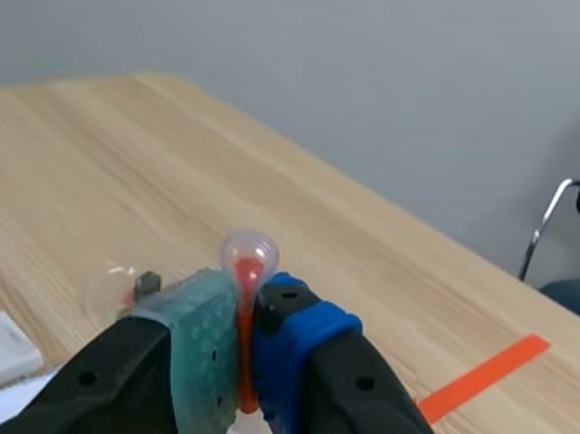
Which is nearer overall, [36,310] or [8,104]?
[36,310]

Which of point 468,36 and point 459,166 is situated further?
point 459,166

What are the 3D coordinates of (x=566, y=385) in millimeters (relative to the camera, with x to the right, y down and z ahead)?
(219, 133, 533)

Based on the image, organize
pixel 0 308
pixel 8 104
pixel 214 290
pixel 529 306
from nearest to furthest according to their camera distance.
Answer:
pixel 214 290 < pixel 0 308 < pixel 529 306 < pixel 8 104

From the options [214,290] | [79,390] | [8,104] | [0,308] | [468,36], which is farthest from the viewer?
[468,36]

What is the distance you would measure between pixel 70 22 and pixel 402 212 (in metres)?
0.760

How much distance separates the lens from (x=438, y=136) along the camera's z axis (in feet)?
3.970

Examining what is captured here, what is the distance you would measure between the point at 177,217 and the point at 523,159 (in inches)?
28.88

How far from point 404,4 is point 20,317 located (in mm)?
827

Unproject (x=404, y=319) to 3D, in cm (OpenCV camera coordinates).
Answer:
(9.7, 8.7, 58.0)

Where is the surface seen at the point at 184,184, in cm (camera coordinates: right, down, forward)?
(-10.9, -3.3, 73.2)

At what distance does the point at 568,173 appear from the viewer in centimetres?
118.5

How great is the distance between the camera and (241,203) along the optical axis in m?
0.714

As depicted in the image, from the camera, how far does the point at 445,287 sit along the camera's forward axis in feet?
2.073

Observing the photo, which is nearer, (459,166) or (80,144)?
(80,144)

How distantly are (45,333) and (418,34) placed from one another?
83.5 centimetres

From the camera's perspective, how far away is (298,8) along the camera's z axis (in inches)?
45.56

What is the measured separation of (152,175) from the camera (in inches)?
29.04

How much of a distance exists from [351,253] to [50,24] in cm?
82.2

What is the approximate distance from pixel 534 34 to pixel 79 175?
0.746m

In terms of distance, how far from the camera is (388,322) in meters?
0.572

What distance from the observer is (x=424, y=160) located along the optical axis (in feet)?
4.058

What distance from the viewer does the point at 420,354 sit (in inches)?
21.30
